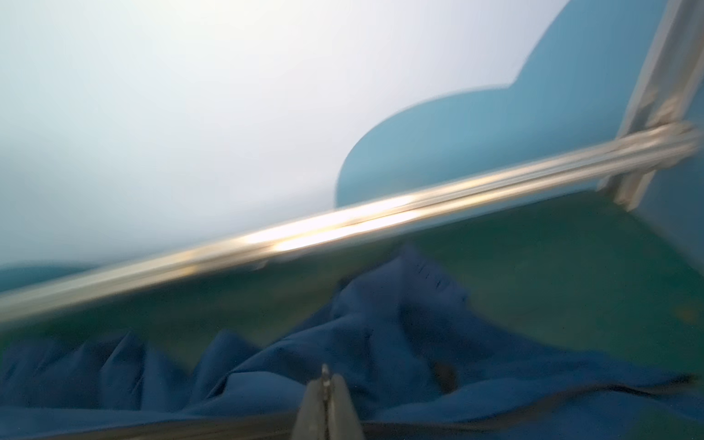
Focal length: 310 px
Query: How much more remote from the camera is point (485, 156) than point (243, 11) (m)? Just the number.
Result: 0.152
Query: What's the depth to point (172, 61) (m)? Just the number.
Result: 0.298
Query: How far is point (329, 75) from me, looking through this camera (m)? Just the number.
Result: 0.322
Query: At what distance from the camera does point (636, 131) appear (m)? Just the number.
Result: 0.426
